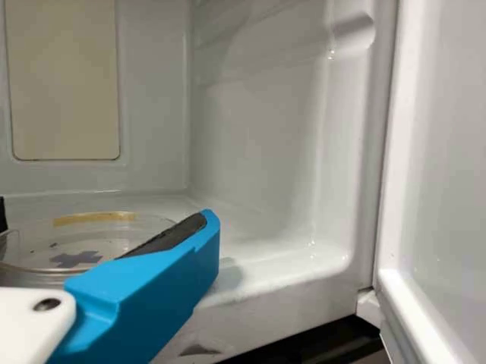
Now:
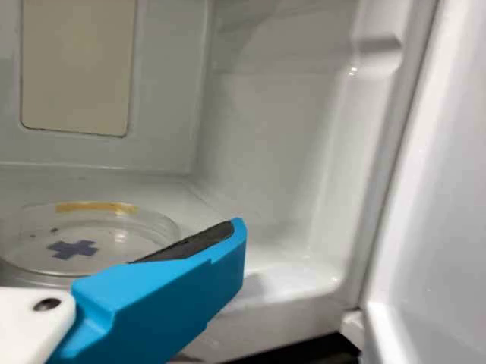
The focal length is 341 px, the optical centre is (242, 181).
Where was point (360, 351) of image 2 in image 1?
[379, 329]
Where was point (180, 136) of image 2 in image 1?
[173, 153]
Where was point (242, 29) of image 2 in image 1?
[221, 40]
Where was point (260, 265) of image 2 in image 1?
[266, 255]
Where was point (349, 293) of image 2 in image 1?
[360, 273]
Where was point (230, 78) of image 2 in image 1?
[215, 88]
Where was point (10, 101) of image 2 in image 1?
[1, 135]
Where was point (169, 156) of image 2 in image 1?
[164, 173]
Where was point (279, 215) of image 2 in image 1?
[280, 209]
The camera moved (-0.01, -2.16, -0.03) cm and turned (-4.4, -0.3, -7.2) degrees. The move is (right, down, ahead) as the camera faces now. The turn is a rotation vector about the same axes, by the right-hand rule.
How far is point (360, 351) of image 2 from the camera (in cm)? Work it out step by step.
In image 1: (379, 329)
Lens distortion: small
With the camera's turn undone = (379, 329) rotated by (4.4, 0.3, 7.2) degrees = (359, 315)
Parallax in y = 315 − 351 = -36 px
Pixels from centre = 315 − 181 = 134 px
Depth = (focal length × move down − pixels from centre × move ahead) / parallax = (341 × (-2.16) − 134 × (-0.03)) / (-36) = (-736.56 − (-4.02)) / (-36) = -732.54 / (-36) = 20.3 cm
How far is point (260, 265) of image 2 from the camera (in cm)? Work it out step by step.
In image 1: (266, 255)
Lens distortion: small
With the camera's turn undone = (266, 255) rotated by (4.4, 0.3, 7.2) degrees = (260, 231)
Parallax in y = 231 − 265 = -34 px
Pixels from centre = 231 − 181 = 50 px
Depth = (focal length × move down − pixels from centre × move ahead) / parallax = (341 × (-2.16) − 50 × (-0.03)) / (-34) = (-736.56 − (-1.5)) / (-34) = -735.06 / (-34) = 21.6 cm
